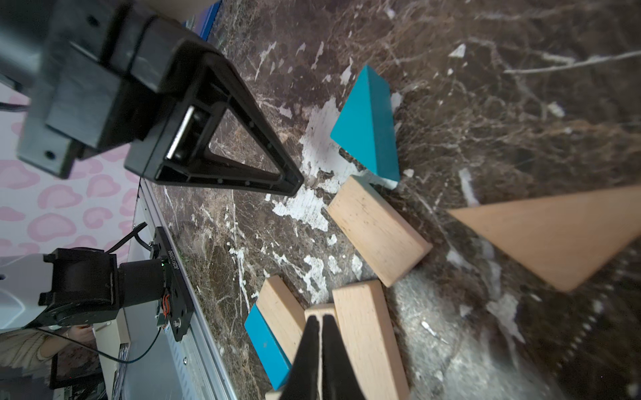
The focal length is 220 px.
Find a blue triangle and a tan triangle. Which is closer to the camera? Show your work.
Blue triangle: pixel (367, 127), depth ~ 11.7 cm
Tan triangle: pixel (555, 235), depth ~ 7.1 cm
Depths: 7.1 < 11.7
Closer: tan triangle
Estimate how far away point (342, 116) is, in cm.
12.7
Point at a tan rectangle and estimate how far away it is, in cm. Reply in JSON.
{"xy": [378, 228], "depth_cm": 12.7}
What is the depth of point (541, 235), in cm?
7.3
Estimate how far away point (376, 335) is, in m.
0.125
